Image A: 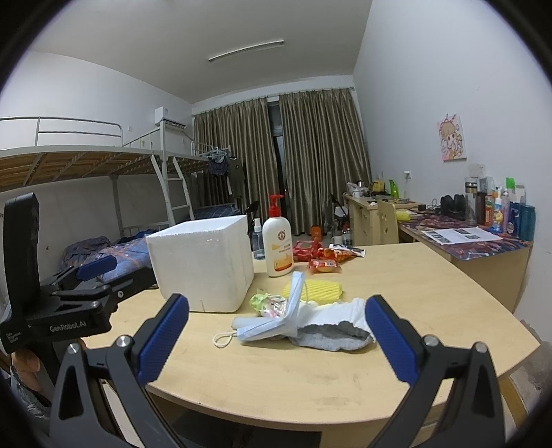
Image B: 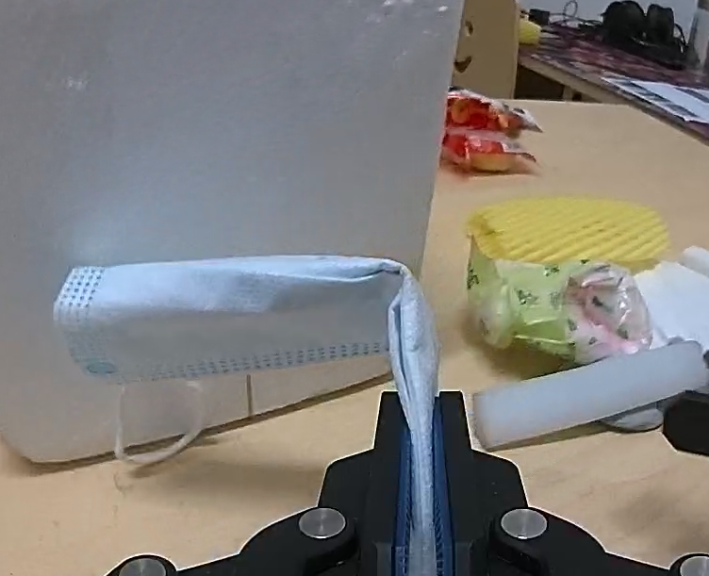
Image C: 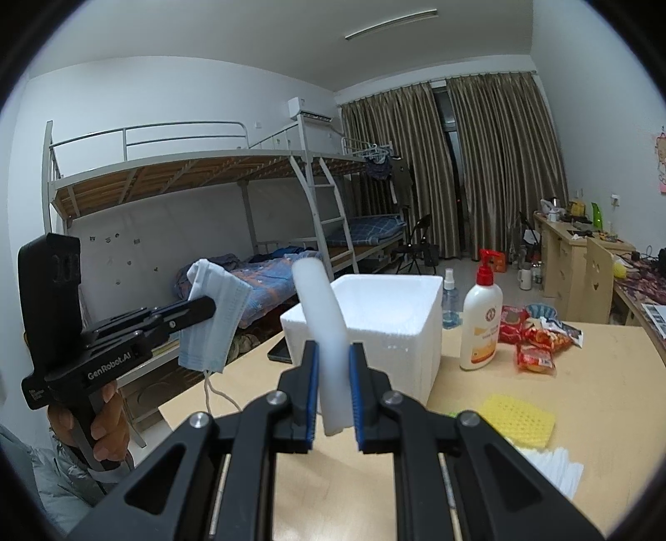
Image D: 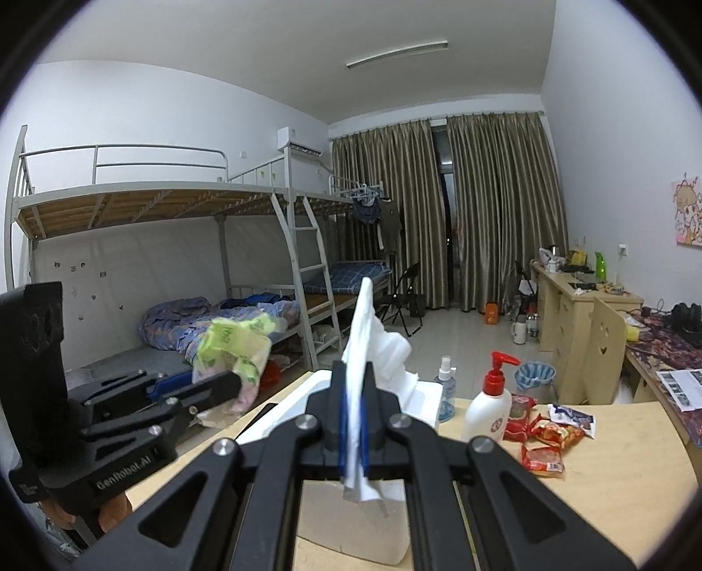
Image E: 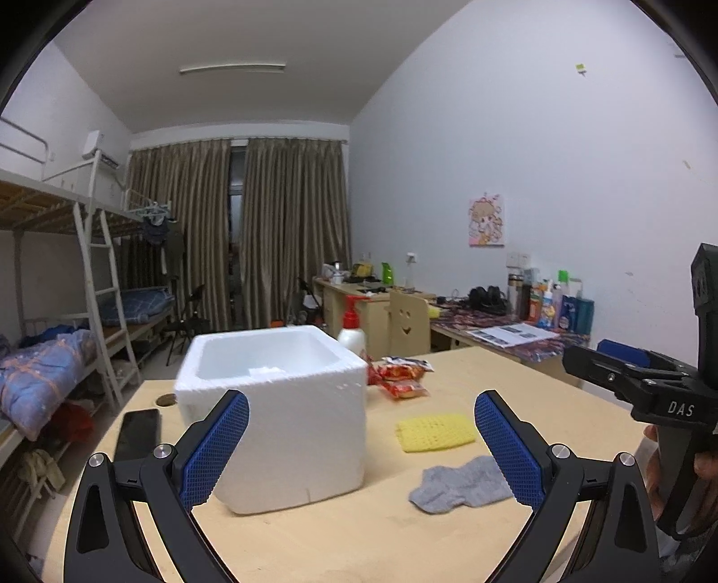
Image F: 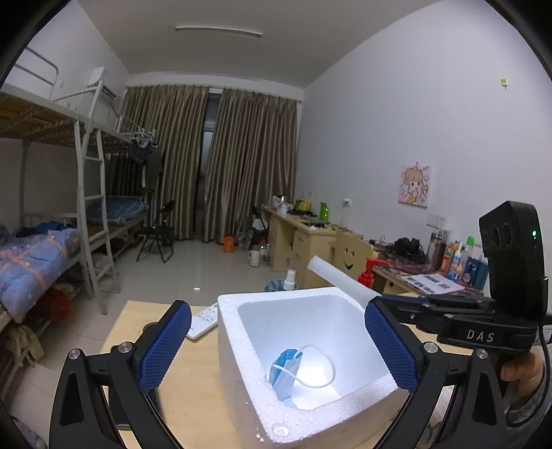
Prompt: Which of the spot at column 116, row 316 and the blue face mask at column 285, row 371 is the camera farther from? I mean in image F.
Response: the spot at column 116, row 316

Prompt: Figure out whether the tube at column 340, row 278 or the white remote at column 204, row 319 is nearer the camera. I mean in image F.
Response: the tube

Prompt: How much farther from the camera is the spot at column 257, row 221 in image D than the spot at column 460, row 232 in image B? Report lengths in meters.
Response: 2.54 metres

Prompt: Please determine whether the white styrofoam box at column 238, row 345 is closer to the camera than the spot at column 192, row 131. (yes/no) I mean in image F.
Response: yes

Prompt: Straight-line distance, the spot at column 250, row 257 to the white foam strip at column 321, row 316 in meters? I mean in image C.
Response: 2.75 metres

